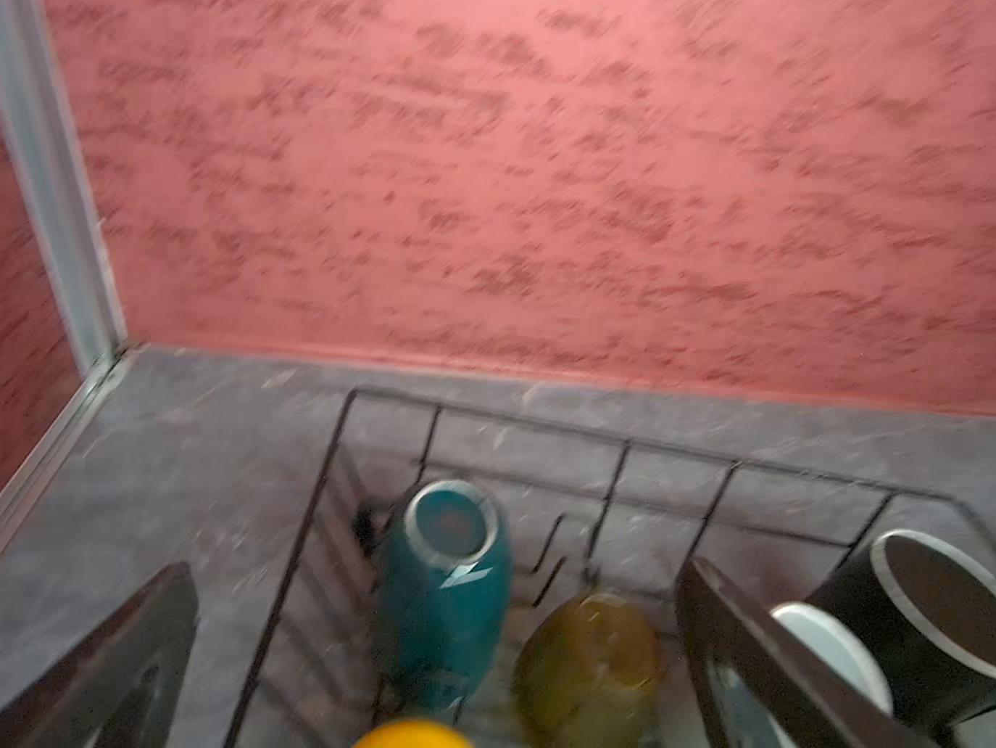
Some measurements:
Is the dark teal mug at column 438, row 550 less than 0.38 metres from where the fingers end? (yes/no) yes
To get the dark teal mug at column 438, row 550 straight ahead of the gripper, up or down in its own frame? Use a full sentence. In the gripper's own frame, the vertical direction toward the dark teal mug at column 438, row 550 is down.
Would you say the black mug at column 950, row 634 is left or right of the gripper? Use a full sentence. The lateral correction needed for the black mug at column 950, row 634 is to the right.
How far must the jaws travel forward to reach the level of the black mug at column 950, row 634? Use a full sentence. Along the tool axis, the black mug at column 950, row 634 sits beyond the tool tip by 4.3 inches.
